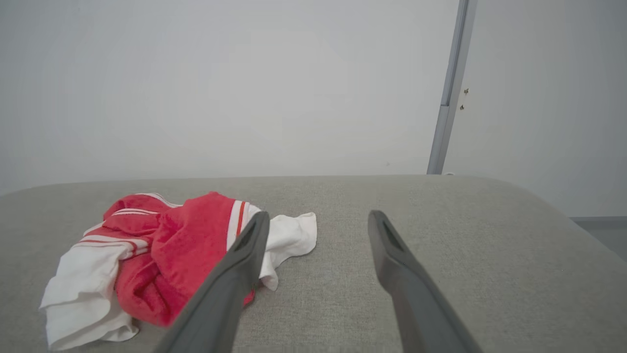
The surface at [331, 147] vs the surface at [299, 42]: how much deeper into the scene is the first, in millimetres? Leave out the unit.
98

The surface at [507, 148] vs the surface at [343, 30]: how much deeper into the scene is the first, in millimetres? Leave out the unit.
118

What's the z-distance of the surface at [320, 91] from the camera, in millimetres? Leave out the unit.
524

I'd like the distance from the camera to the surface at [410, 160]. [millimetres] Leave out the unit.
592

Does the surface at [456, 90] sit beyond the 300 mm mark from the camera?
yes

